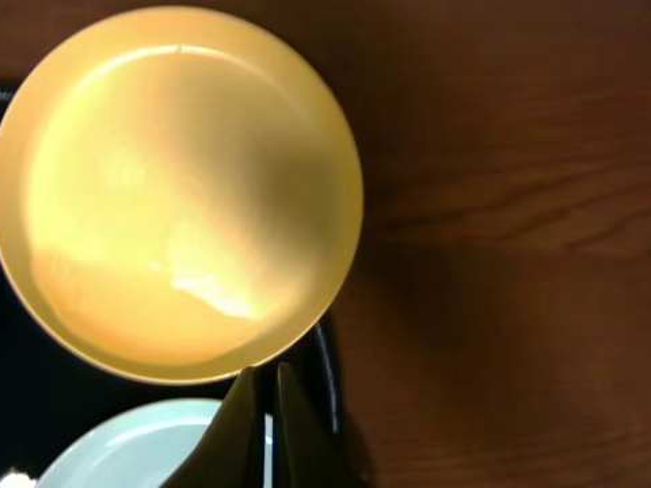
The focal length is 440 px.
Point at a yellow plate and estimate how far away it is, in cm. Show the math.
Position in the image: (175, 190)
Opposite edges: (3, 266), (346, 123)
Apparent size = √((346 - 3)² + (266 - 123)²) = 372 px
Actual size ≈ 19.7 cm
Depth = focal length × actual size / apparent size = 440 × 19.7 / 372 = 23.3 cm
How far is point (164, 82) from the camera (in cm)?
24.1
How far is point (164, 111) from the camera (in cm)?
24.3
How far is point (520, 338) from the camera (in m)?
0.285
